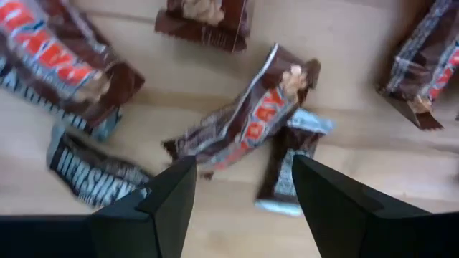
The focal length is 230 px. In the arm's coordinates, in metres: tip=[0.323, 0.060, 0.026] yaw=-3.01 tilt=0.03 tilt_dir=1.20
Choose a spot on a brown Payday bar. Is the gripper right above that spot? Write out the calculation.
Brown Payday bar: at (237, 128)
Going straight down, the gripper lands at: (249, 155)
Error right in the picture ~ -0.007 m
Error up in the picture ~ 0.016 m
Picture right, in the arm's axes = (cos(yaw), sin(yaw)) = (cos(-3.01), sin(-3.01)) = (-0.991, -0.131)
Picture up, in the arm's axes = (-sin(yaw), cos(yaw)) = (0.131, -0.991)
Move = error right * picture right + error up * picture up = -0.007 * (-0.991, -0.131) + 0.016 * (0.131, -0.991) = (0.009, -0.015) m
New position = tip + move = (0.323, 0.060) + (0.009, -0.015) = (0.332, 0.045) m
Length of the move = sqrt(0.009**2 + (-0.015)**2) = 0.017 m
Lined up (within 0.02 m)? 0.017 < 0.02, so yes
